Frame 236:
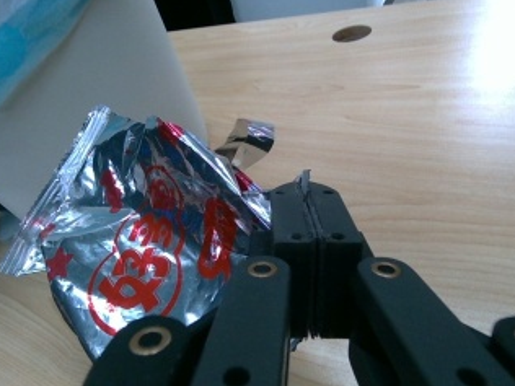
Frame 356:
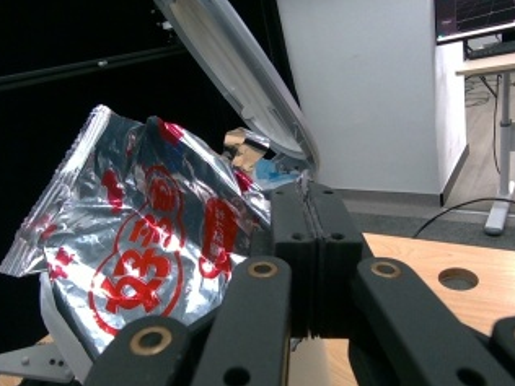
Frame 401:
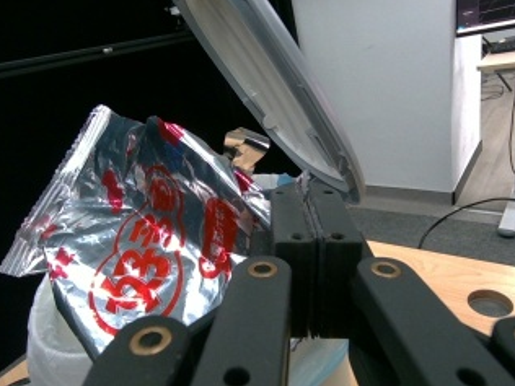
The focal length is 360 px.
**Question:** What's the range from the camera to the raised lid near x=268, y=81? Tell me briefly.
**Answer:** About 9.8 inches from the camera.

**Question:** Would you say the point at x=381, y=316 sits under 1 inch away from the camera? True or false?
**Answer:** False

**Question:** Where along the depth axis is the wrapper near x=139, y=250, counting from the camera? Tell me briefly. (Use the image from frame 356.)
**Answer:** Maybe 4.6 inches.

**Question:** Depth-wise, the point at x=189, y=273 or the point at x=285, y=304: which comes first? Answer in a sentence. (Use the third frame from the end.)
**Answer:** That's the point at x=285, y=304.

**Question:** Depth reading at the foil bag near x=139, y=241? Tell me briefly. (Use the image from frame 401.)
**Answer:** Roughly 4.8 inches from the viewpoint.

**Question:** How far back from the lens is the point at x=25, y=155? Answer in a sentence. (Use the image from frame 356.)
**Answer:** It's roughly 45.1 inches from the lens.

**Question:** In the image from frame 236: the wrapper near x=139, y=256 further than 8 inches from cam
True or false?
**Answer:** False

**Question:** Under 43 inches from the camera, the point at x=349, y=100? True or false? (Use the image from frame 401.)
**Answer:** False

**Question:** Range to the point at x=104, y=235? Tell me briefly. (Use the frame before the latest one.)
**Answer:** Depth: 4.7 inches.

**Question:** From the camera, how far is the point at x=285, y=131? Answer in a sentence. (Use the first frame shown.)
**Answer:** Its depth is about 13.1 inches.

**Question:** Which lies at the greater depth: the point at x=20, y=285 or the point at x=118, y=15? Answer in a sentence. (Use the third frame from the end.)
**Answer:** The point at x=20, y=285 is the farther one.

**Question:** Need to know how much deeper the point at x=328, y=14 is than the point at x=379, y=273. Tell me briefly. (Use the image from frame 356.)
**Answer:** 67.0 inches behind.

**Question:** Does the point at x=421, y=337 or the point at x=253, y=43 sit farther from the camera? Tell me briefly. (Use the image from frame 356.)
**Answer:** The point at x=253, y=43, I'd say.

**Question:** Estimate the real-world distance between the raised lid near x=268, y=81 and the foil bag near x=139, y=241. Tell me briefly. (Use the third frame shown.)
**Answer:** Straight line: 6.6 inches.

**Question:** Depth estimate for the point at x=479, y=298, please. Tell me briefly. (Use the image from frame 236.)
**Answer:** Approximately 7.0 inches.

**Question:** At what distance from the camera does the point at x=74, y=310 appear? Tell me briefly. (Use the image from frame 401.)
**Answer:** Maybe 4.0 inches.

